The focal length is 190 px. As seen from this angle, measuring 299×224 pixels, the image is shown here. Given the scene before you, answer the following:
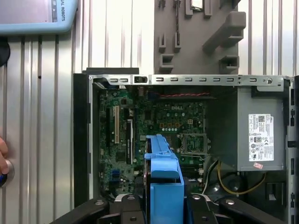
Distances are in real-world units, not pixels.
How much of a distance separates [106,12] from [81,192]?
406mm

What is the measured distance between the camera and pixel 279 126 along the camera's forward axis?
303mm

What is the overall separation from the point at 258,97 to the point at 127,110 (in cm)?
26.2

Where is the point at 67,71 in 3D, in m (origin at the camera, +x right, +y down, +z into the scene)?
(-0.196, -0.103, 0.446)

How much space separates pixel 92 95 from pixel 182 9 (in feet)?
1.087

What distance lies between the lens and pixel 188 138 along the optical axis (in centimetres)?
43.8

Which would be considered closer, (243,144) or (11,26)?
(243,144)

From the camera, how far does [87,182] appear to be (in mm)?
275

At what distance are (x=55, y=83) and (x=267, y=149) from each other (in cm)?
46.2

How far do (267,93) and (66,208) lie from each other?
49.2 cm

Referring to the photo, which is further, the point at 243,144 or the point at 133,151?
the point at 133,151

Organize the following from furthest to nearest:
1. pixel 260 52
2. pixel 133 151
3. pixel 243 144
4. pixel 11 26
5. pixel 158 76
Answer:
1. pixel 260 52
2. pixel 11 26
3. pixel 133 151
4. pixel 243 144
5. pixel 158 76

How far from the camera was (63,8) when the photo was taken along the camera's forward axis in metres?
0.408

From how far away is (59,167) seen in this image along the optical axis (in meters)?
0.444

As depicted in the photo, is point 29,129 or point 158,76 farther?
point 29,129

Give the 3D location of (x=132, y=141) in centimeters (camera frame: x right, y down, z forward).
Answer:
(-3.2, 5.5, 36.3)

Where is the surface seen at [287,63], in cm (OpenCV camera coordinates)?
(35.9, -13.1, 47.1)

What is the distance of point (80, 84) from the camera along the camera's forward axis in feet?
0.899

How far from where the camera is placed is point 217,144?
37.9cm

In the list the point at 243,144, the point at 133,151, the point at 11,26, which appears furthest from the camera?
the point at 11,26

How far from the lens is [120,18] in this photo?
1.485ft

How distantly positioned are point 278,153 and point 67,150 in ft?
1.428

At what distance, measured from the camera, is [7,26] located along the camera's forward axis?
0.414m
